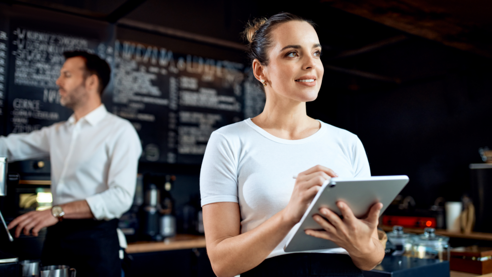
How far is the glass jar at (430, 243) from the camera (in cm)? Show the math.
Edge pixels: (411, 247), (449, 247)
Real span ≈ 17.4 cm
Span in the image = 449 - 411 = 38 px
Focal length ≈ 390 px
Distance from the camera = focal length · real span / span in the image = 390 · 17.4 / 38 = 178.6 cm
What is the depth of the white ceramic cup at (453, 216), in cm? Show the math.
Edge pixels: (453, 201), (453, 232)
Real span ≈ 28.2 cm
Span in the image = 232 - 201 = 31 px
Distance from the camera = focal length · real span / span in the image = 390 · 28.2 / 31 = 354.8 cm
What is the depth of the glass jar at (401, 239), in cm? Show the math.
Edge pixels: (400, 225), (400, 255)
Real span ≈ 14.6 cm
Span in the image = 255 - 225 = 30 px
Distance from the camera = focal length · real span / span in the image = 390 · 14.6 / 30 = 189.8 cm
